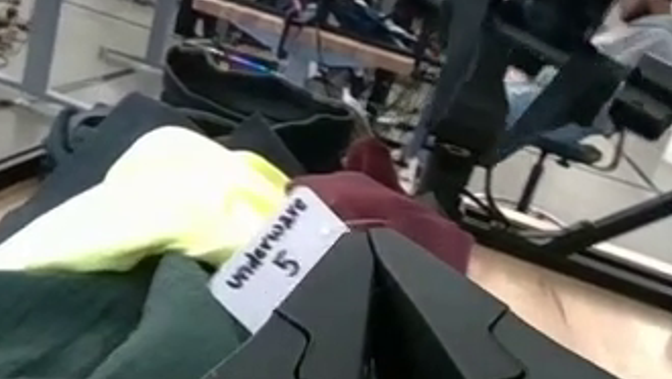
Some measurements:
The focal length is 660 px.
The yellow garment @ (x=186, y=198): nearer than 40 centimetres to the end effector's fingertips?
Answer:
yep
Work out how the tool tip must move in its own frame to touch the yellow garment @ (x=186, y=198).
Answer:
left 6.1 centimetres, down 6.1 centimetres and forward 15.7 centimetres
